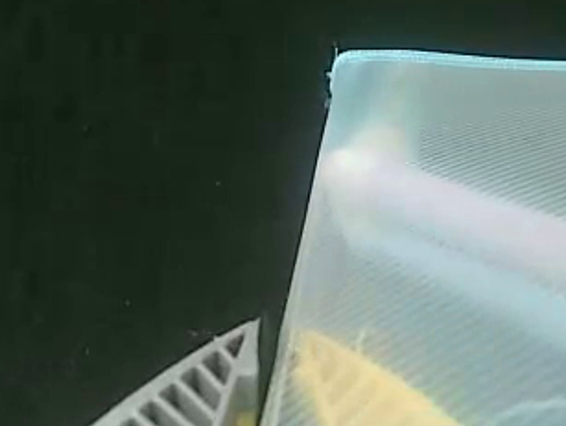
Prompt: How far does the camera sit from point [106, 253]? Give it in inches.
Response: 10

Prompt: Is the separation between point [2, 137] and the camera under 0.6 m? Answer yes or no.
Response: yes

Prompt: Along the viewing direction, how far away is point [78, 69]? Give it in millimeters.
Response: 255

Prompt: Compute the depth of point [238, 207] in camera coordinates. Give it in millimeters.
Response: 246

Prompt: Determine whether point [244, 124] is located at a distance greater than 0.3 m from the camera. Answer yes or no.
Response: no

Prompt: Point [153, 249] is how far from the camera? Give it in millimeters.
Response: 246

